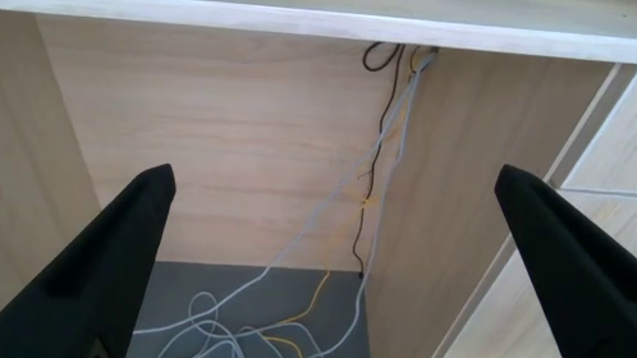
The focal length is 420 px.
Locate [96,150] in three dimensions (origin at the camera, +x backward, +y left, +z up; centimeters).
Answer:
(-96.8, 50.4, 6.4)

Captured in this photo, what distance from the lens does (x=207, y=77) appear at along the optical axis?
859 millimetres

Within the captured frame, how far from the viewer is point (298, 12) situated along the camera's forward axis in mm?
291

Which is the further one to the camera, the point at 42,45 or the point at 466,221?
the point at 42,45

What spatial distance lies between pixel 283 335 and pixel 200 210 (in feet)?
1.289

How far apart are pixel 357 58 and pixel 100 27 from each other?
484 millimetres

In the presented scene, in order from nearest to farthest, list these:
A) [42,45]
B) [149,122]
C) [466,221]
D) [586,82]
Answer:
1. [586,82]
2. [466,221]
3. [42,45]
4. [149,122]

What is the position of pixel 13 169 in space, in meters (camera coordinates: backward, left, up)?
(-0.740, 0.533, 0.016)

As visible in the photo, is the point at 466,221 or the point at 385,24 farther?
the point at 466,221

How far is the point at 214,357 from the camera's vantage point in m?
1.065

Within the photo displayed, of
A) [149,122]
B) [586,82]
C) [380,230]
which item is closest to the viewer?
[586,82]

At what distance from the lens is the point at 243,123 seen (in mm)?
933

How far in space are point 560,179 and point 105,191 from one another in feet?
3.255

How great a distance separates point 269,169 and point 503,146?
1.973ft

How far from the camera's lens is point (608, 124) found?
0.357m

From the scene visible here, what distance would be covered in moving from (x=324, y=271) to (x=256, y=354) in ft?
0.998

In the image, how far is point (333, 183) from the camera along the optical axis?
1.051 metres

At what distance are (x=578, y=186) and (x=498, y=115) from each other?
0.160m

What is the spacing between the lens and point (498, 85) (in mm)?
546

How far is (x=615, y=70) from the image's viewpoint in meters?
0.353

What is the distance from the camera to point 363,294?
3.962 feet

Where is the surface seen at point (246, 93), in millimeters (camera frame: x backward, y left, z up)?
(-885, 148, 172)

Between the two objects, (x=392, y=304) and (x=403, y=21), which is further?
(x=392, y=304)
